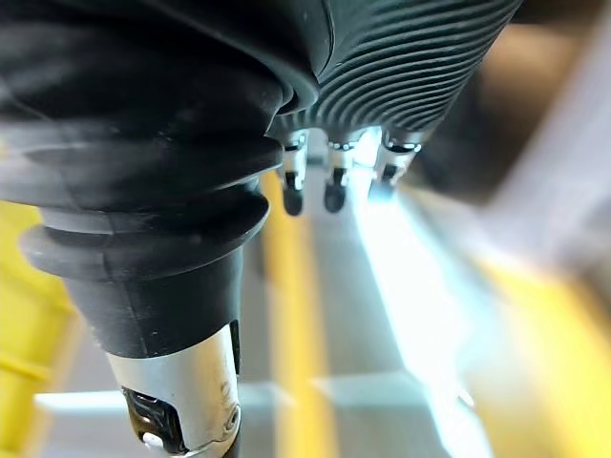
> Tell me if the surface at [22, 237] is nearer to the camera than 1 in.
No.
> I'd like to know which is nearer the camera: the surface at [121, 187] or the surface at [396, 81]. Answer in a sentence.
Pretty sure it's the surface at [121, 187].
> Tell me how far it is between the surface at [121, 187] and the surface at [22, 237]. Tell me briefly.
Best guess: 1.3 in.
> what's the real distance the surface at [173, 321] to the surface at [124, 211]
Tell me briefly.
Somewhere around 1.1 in.
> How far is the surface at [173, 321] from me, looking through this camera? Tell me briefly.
Depth: 2.7 in.
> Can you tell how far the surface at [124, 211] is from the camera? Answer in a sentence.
That's 2.1 in.
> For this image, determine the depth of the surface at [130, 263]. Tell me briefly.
2.2 in.
